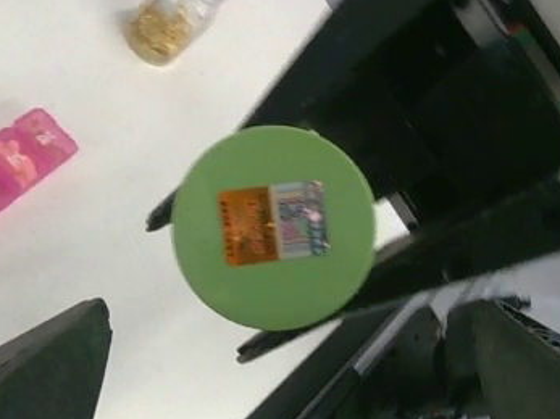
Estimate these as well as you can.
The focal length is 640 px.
- Distance of the spot at 246,190 relative to the spot at 402,128? I need it in metres.
- Approx. 0.079 m
- Could you figure out which of the spot at 402,128 and the spot at 55,53 is farther away?
- The spot at 55,53
- Which is further into the scene, the spot at 246,190 or the spot at 194,87?
- The spot at 194,87
- In this picture, how far from the camera is the spot at 476,87? I need it in metres.
- Approx. 0.183 m
